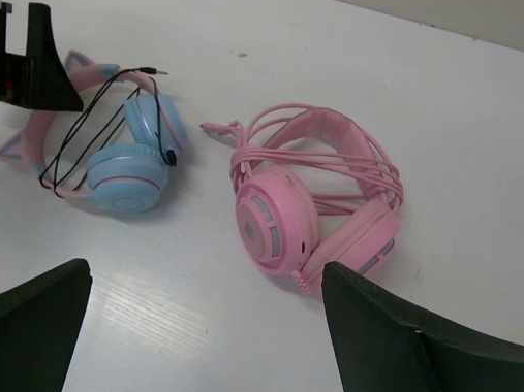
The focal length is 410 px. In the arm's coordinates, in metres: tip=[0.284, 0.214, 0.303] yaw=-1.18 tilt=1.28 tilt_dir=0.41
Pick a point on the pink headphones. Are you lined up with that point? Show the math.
Pink headphones: pixel (278, 213)
Spot straight below the gripper: (232, 348)
Gap right in the image ≈ 0.044 m
Gap up in the image ≈ 0.103 m
Image right, in the arm's axes = (cos(yaw), sin(yaw)) = (cos(-1.18), sin(-1.18)) = (0.381, -0.925)
Image up, in the arm's axes = (-sin(yaw), cos(yaw)) = (0.925, 0.381)
Move = gap right × image right + gap up × image up = 0.044 × (0.381, -0.925) + 0.103 × (0.925, 0.381) = (0.112, -0.001) m
New position = tip + move = (0.284, 0.214) + (0.112, -0.001) = (0.396, 0.213) m
Distance to move = √(0.112² + (-0.001)²) = 0.112 m
Lined up (within 0.02 m)? 0.112 ≥ 0.02, so no
